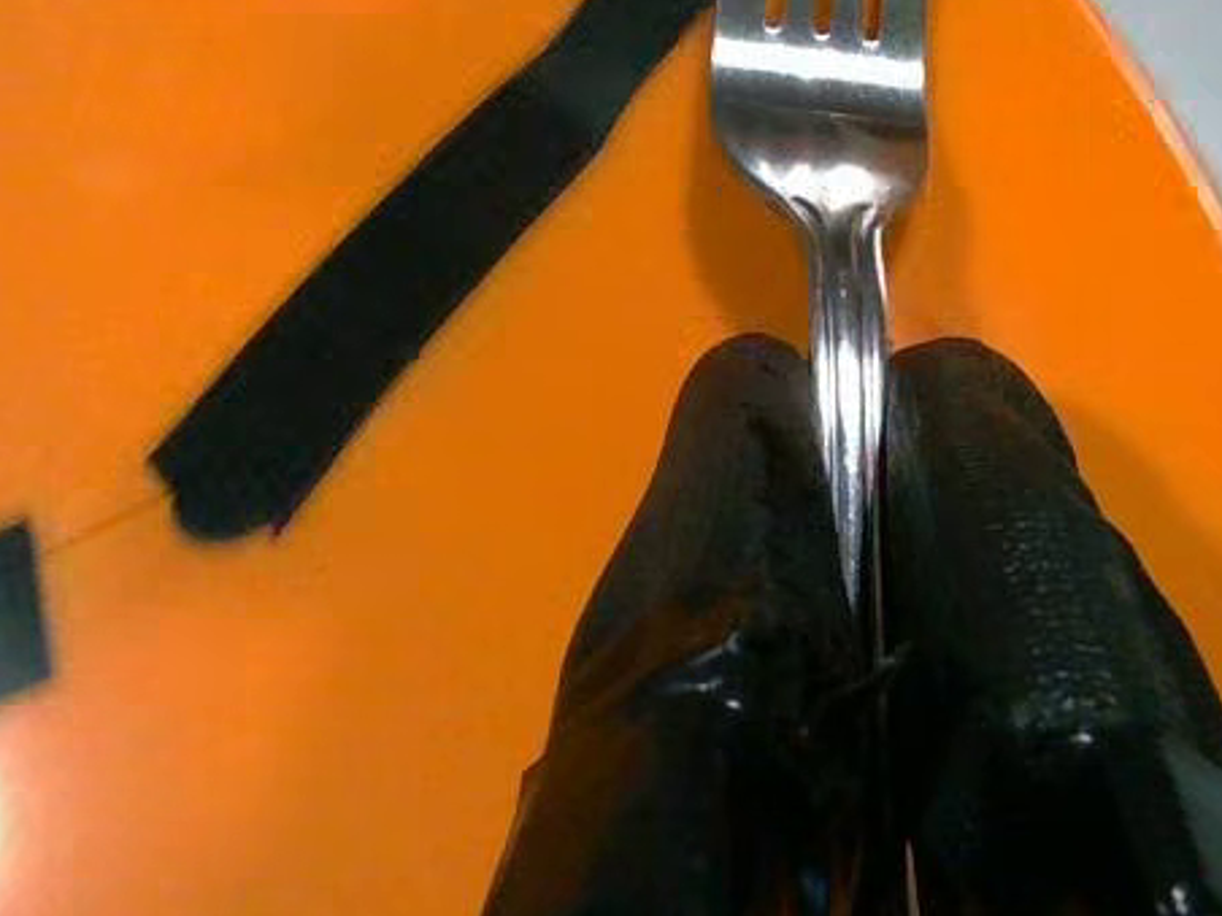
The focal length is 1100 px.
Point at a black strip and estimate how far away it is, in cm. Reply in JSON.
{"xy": [252, 449], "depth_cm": 12.3}
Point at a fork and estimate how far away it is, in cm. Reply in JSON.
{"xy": [815, 101], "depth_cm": 11.5}
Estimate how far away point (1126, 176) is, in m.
0.12
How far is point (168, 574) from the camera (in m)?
0.12
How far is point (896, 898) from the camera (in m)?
0.07
